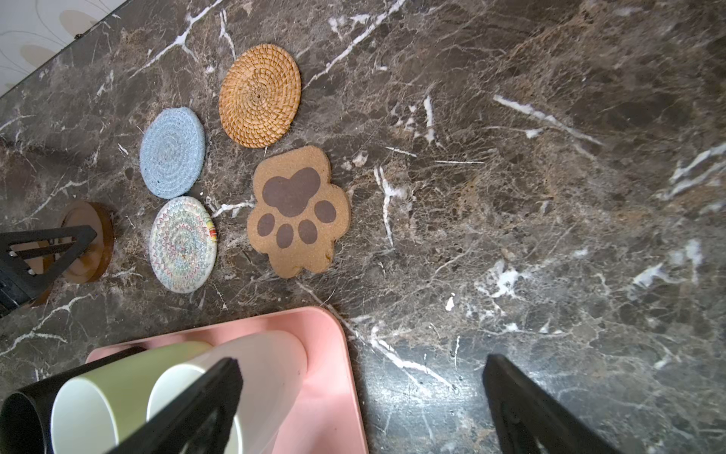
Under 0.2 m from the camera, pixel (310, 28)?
no
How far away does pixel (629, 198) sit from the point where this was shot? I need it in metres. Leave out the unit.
0.184
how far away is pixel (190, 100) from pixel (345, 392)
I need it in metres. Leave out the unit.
0.361
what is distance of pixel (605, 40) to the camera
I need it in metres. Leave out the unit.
0.191
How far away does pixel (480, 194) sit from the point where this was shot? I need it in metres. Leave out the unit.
0.213
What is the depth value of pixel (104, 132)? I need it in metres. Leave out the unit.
0.364
